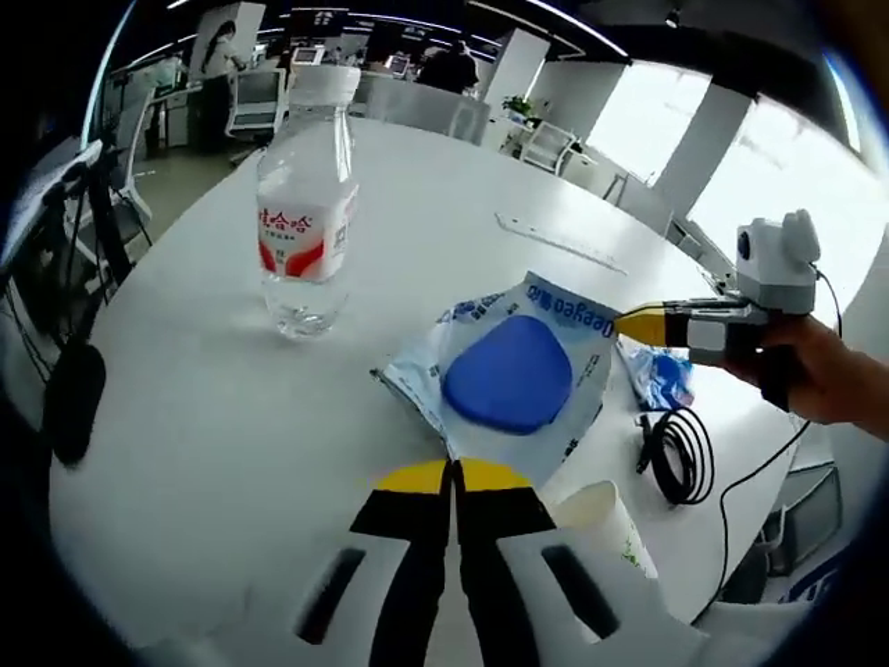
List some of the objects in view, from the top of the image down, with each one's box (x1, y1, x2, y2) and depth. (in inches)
clear plastic bottle: [257, 65, 360, 339], 4.5 in
green potted plant: [503, 96, 532, 124], 104.6 in
office chair: [520, 122, 576, 175], 103.1 in
clear plastic ruler: [495, 213, 628, 275], 19.2 in
office chair: [671, 222, 704, 263], 68.4 in
white paper cup: [550, 481, 657, 579], 4.9 in

